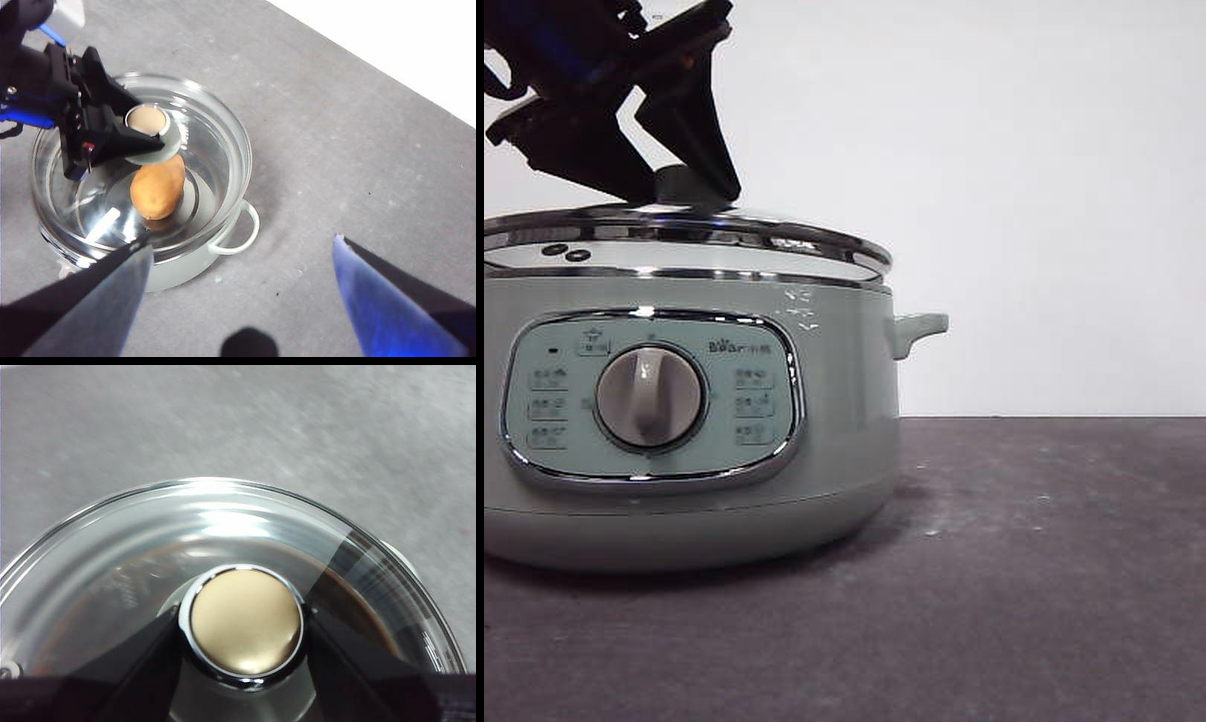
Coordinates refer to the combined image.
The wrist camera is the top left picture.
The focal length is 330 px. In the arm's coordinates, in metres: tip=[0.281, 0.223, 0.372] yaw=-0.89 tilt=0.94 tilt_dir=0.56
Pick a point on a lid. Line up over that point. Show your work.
Lid: at (212, 141)
Going straight down, the gripper lands at: (191, 341)
Error right in the picture ≈ -0.003 m
Error up in the picture ≈ 0.221 m
Picture right, in the arm's axes = (cos(yaw), sin(yaw)) = (cos(-0.89), sin(-0.89)) = (0.629, -0.777)
Picture up, in the arm's axes = (-sin(yaw), cos(yaw)) = (0.777, 0.629)
Move = error right × picture right + error up × picture up = -0.003 × (0.629, -0.777) + 0.221 × (0.777, 0.629) = (0.170, 0.141) m
New position = tip + move = (0.281, 0.223) + (0.170, 0.141) = (0.451, 0.364) m
Distance to move = √(0.170² + 0.141²) = 0.221 m
Already lined up (within 0.02 m)? 0.221 ≥ 0.02, so no
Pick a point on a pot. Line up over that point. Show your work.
Pot: at (175, 270)
Going straight down, the gripper lands at: (191, 341)
Error right in the picture ≈ -0.030 m
Error up in the picture ≈ 0.059 m
Picture right, in the arm's axes = (cos(yaw), sin(yaw)) = (cos(-0.89), sin(-0.89)) = (0.629, -0.777)
Picture up, in the arm's axes = (-sin(yaw), cos(yaw)) = (0.777, 0.629)
Move = error right × picture right + error up × picture up = -0.030 × (0.629, -0.777) + 0.059 × (0.777, 0.629) = (0.027, 0.060) m
New position = tip + move = (0.281, 0.223) + (0.027, 0.060) = (0.308, 0.283) m
Distance to move = √(0.027² + 0.060²) = 0.066 m
Already lined up (within 0.02 m)? 0.066 ≥ 0.02, so no
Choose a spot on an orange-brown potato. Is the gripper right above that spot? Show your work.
Orange-brown potato: at (157, 185)
Going straight down, the gripper lands at: (191, 341)
Error right in the picture ≈ -0.064 m
Error up in the picture ≈ 0.159 m
Picture right, in the arm's axes = (cos(yaw), sin(yaw)) = (cos(-0.89), sin(-0.89)) = (0.629, -0.777)
Picture up, in the arm's axes = (-sin(yaw), cos(yaw)) = (0.777, 0.629)
Move = error right × picture right + error up × picture up = -0.064 × (0.629, -0.777) + 0.159 × (0.777, 0.629) = (0.083, 0.150) m
New position = tip + move = (0.281, 0.223) + (0.083, 0.150) = (0.364, 0.373) m
Distance to move = √(0.083² + 0.150²) = 0.171 m
Lined up (within 0.02 m)? 0.171 ≥ 0.02, so no
